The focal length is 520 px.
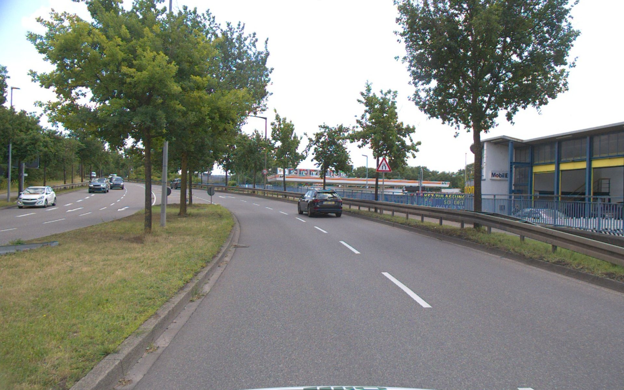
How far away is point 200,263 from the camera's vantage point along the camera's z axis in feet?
31.3

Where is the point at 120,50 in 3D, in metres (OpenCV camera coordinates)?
(-4.96, -3.39, 13.23)

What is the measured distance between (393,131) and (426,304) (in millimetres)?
20575

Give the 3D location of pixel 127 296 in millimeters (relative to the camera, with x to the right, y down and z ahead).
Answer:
(-2362, 1246, 6535)

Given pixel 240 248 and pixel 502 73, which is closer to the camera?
pixel 240 248

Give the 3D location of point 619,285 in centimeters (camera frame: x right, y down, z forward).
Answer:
(472, 139, 819)

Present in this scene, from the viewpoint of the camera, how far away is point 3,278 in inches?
335

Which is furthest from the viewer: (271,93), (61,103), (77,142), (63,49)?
(77,142)

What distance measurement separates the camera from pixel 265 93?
2494cm

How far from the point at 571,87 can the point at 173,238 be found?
12.0m

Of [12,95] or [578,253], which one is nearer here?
[578,253]

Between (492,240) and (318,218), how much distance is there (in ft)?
43.2

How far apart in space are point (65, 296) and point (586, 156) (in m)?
33.7

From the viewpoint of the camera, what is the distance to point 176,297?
678 cm

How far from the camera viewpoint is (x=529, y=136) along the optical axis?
125ft

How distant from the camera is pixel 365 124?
93.3 ft

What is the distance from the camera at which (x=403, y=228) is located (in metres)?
19.9

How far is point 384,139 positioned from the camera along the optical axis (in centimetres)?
2945

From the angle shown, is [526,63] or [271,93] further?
[271,93]

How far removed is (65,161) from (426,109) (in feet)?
194

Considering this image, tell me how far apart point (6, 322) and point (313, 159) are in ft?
117

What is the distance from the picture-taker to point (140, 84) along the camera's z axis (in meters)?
16.0

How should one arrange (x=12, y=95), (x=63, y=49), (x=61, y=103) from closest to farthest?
1. (x=63, y=49)
2. (x=61, y=103)
3. (x=12, y=95)
